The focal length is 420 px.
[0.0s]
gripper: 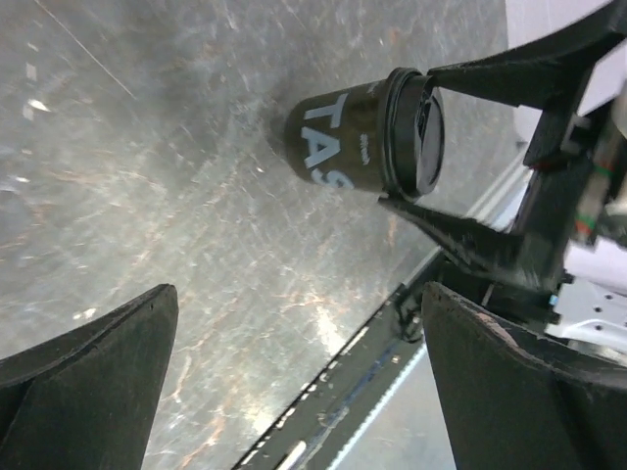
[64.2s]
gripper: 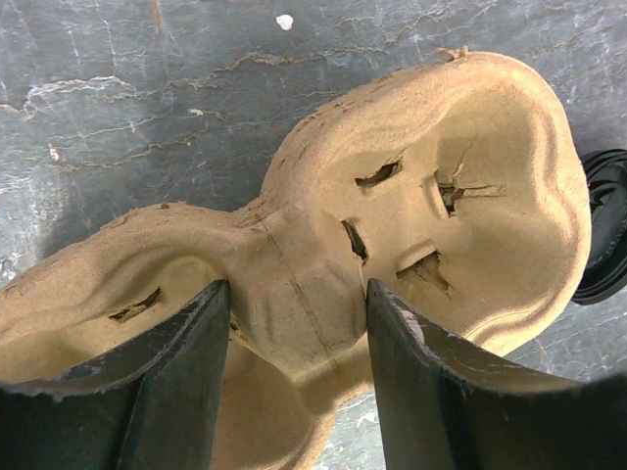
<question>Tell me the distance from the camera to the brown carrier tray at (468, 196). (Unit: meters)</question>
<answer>about 0.172 m</answer>
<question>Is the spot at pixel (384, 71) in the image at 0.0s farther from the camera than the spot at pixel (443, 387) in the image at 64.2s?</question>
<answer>yep</answer>
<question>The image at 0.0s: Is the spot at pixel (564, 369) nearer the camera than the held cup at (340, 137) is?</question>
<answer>yep</answer>
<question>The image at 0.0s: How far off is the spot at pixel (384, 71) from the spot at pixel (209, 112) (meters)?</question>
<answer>about 0.207 m</answer>
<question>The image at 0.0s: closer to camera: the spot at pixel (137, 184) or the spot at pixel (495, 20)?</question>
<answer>the spot at pixel (137, 184)</answer>
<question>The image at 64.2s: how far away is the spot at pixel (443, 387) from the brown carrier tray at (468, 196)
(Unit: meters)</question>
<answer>about 0.118 m</answer>
